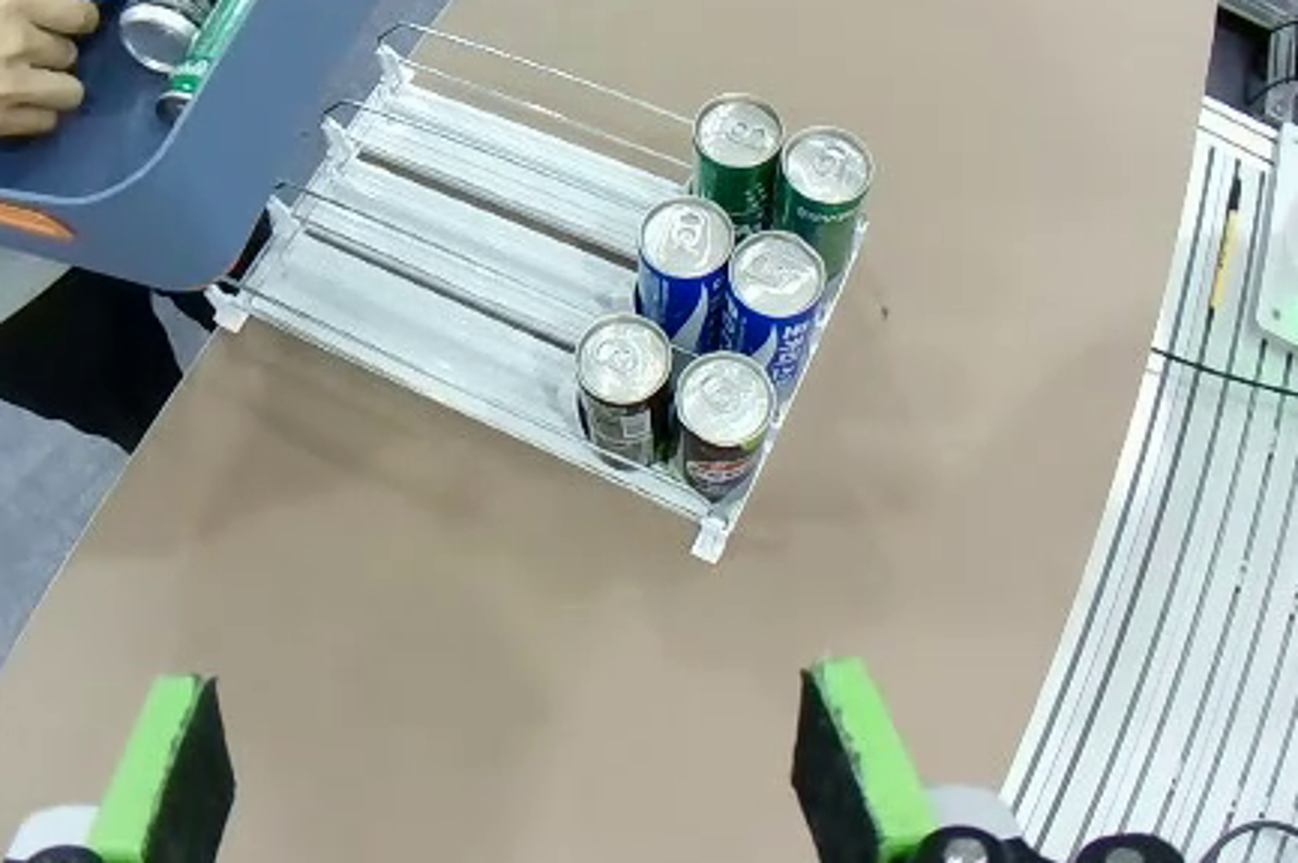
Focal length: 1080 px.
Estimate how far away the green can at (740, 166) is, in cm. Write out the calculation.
Physical size ≈ 4.6 cm
Endpoints: (696, 166), (777, 166)
Size in the image = 777 - 696 = 81 px
Distance from the camera = focal length * physical size / size in the image = 1080 * 4.6 / 81 = 61.3 cm
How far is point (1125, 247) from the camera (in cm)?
69.0
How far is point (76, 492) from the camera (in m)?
1.660
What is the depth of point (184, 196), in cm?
46.2
